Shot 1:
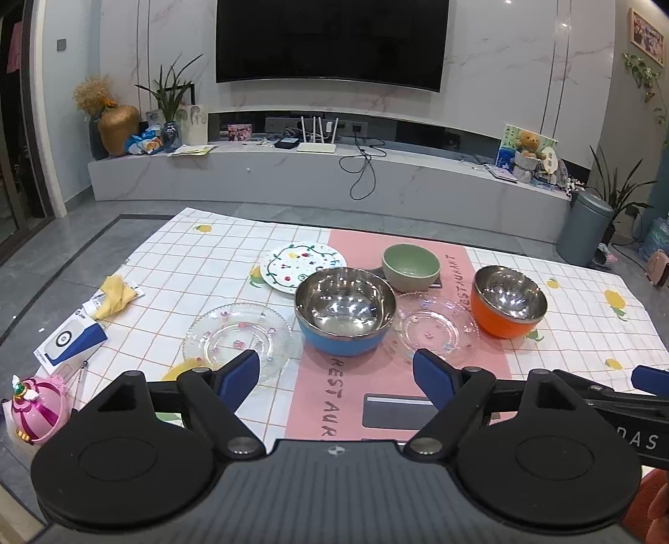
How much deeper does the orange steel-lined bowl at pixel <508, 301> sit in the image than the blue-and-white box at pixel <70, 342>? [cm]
11.5

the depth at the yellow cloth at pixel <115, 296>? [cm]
40.1

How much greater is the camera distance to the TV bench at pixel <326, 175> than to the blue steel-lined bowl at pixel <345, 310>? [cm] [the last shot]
108.3

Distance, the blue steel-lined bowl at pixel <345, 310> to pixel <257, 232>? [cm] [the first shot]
30.8

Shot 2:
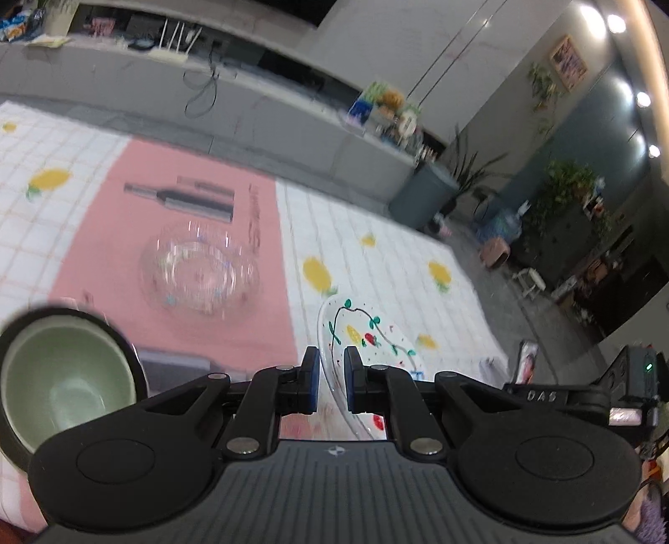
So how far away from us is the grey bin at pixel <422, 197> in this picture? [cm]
160.2

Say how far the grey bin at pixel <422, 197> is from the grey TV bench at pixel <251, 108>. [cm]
98.5

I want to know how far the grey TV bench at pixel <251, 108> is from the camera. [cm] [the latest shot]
122.9

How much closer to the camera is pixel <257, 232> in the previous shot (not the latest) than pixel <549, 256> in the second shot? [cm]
189.6

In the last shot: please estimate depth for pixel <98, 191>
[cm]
30.6

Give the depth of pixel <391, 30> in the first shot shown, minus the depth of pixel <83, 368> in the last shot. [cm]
98.8

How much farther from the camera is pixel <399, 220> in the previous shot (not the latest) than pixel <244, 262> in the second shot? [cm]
117.7

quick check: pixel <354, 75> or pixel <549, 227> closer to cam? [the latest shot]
pixel <354, 75>

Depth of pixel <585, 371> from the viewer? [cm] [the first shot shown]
36.6

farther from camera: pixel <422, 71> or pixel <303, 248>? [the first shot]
pixel <422, 71>

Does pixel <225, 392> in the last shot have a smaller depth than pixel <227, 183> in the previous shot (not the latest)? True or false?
true

